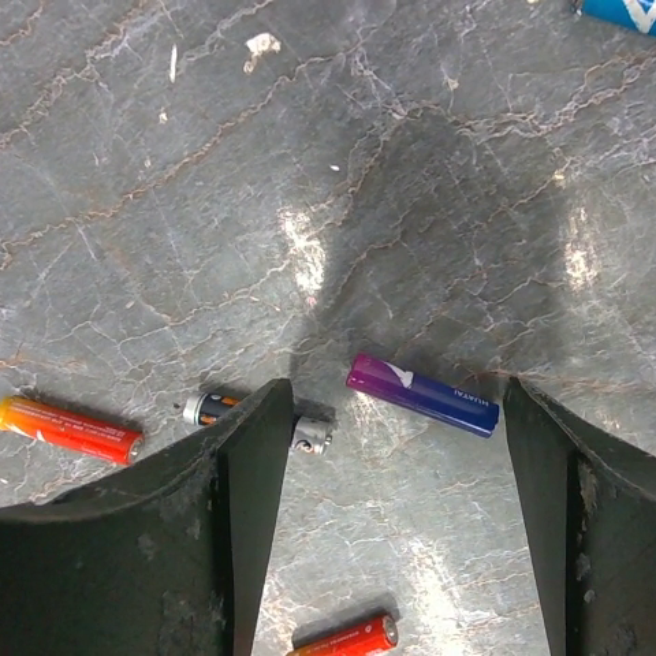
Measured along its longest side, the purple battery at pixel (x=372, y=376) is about 0.042 m.
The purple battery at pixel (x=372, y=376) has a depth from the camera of 0.144 m.
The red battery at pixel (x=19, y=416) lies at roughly 0.160 m from the camera.
